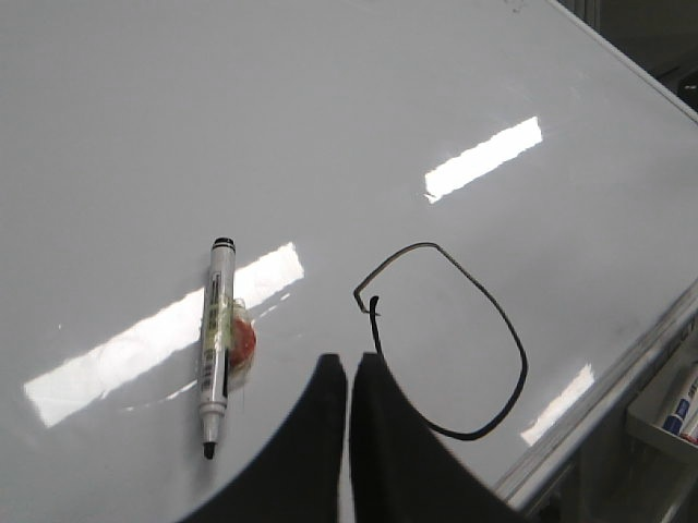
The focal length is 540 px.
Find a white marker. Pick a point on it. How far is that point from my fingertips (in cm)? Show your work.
Where the fingertips would meet: pixel (347, 392), depth ≈ 11.6 cm
White marker: pixel (216, 329), depth ≈ 30.8 cm
Ahead = object depth − fingertip depth = 30.8 − 11.6 = 19.2 cm
Right of the fingertips ≈ -7.6 cm
Down from the fingertips ≈ 1.8 cm
Distance = √(ahead² + right² + down²) = √(19.2² + (-7.6)² + 1.8²) = 20.7 cm
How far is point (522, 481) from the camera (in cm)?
33.4
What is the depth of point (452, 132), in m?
0.530
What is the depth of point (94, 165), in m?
0.376
